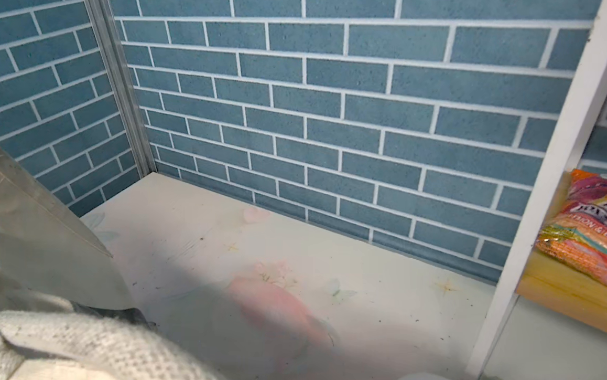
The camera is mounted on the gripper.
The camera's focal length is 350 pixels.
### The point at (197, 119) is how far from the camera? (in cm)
~71.5 centimeters

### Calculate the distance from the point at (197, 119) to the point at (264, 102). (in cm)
~18.0 centimeters

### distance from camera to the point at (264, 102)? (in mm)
~615 millimeters

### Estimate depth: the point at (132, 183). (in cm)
~84.5 centimeters

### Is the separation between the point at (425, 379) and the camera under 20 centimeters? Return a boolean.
false

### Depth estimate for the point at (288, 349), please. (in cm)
~43.1 centimeters

